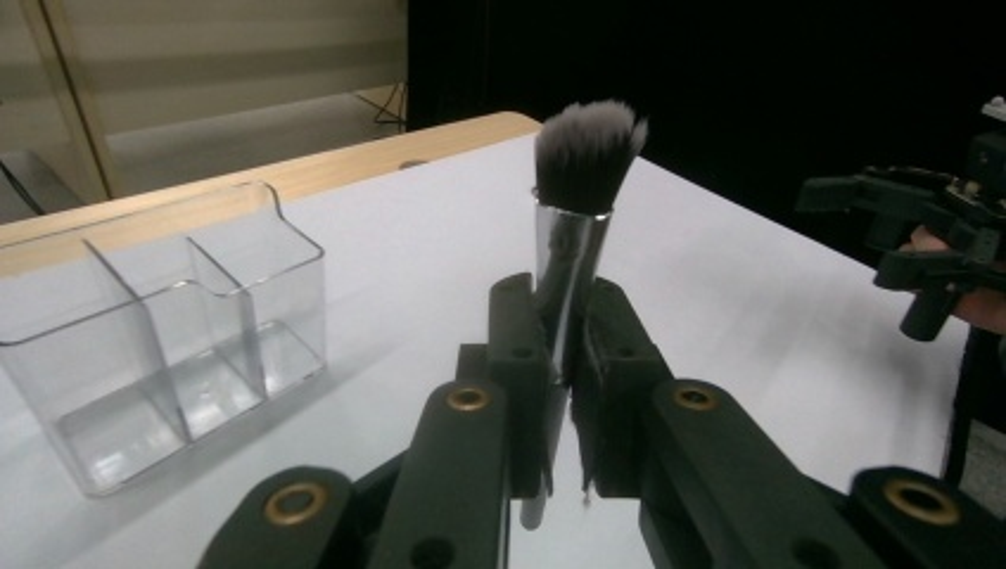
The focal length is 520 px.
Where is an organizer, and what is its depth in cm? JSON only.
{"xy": [162, 302], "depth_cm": 20.4}
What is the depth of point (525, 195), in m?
0.529
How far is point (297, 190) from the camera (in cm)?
49.9
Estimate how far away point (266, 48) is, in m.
1.464
